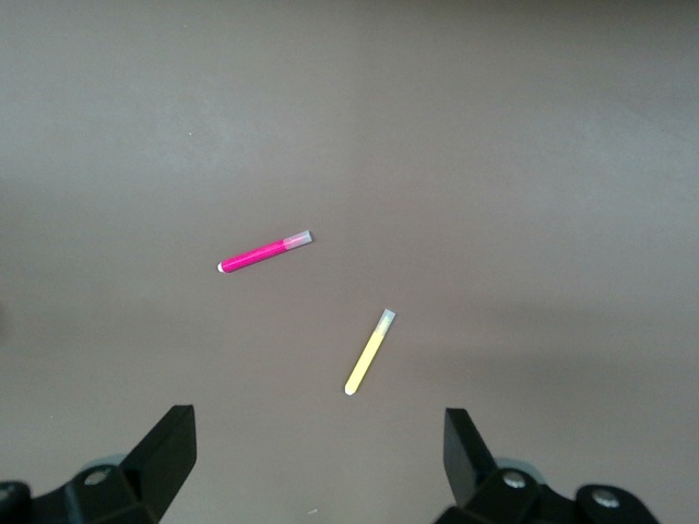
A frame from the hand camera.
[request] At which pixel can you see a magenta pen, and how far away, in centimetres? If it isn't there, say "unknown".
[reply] [267, 252], 56.8 centimeters
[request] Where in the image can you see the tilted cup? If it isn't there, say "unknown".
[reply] unknown
